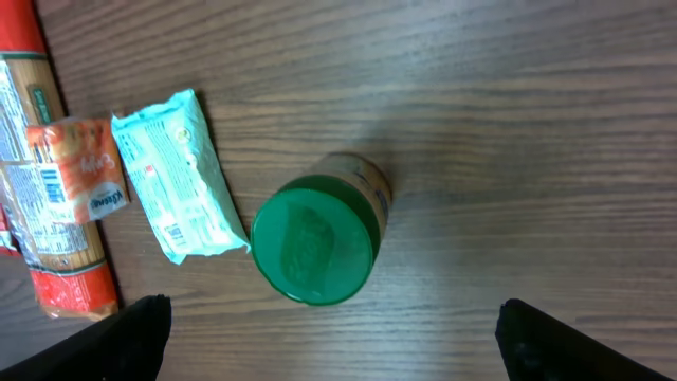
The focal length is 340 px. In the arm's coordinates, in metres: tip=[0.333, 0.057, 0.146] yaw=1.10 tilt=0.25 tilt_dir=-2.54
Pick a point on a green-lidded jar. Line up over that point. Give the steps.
Green-lidded jar: at (318, 227)
Where the gripper would land: (373, 209)
Gap right in the picture ≈ -0.025 m
Gap up in the picture ≈ -0.007 m
Picture right, in the arm's axes = (cos(yaw), sin(yaw)) = (cos(1.10), sin(1.10)) = (0.454, 0.891)
Picture up, in the arm's axes = (-sin(yaw), cos(yaw)) = (-0.891, 0.454)
Move = gap right × picture right + gap up × picture up = -0.025 × (0.454, 0.891) + (-0.007) × (-0.891, 0.454) = (-0.005, -0.025) m
New position = tip + move = (0.333, 0.057) + (-0.005, -0.025) = (0.328, 0.032) m
Distance to move = √((-0.005)² + (-0.025)²) = 0.025 m
Already lined up (within 0.02 m)? 0.025 ≥ 0.02, so no
